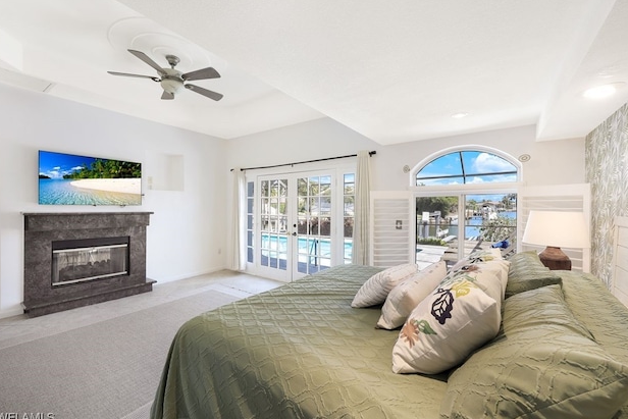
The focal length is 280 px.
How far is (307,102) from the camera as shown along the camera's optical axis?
246 cm

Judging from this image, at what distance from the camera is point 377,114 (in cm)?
281

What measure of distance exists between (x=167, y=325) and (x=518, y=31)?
388cm

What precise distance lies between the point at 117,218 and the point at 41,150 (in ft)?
3.99

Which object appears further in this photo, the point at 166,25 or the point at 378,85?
the point at 378,85

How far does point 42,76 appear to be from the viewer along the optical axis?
3.11 metres

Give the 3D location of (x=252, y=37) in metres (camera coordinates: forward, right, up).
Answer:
(1.59, -0.35, 0.97)

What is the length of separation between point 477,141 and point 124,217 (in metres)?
5.05

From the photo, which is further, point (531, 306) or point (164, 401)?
point (164, 401)

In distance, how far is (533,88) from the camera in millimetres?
2246

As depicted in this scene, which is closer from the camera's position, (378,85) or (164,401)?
(164,401)

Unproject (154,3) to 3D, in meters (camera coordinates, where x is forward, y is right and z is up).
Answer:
(1.32, -0.75, 0.97)

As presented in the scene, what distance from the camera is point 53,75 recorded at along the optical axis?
317 cm

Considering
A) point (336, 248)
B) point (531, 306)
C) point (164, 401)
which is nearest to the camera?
point (531, 306)

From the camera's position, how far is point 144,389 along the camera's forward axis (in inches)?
78.9

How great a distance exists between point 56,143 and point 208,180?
7.65ft

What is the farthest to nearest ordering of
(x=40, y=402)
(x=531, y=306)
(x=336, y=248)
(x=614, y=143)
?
(x=336, y=248) → (x=614, y=143) → (x=40, y=402) → (x=531, y=306)

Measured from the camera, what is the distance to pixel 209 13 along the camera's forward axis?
1.40 metres

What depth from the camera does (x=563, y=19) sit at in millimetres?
1455

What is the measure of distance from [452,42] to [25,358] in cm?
405

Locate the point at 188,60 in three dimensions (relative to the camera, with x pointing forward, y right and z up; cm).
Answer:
(313, -141, 166)

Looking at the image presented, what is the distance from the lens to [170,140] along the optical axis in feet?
16.3

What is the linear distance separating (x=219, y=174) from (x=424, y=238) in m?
4.14
